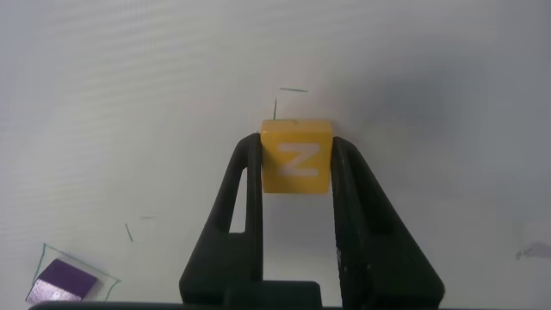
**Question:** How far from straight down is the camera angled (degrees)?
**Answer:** roughly 25°

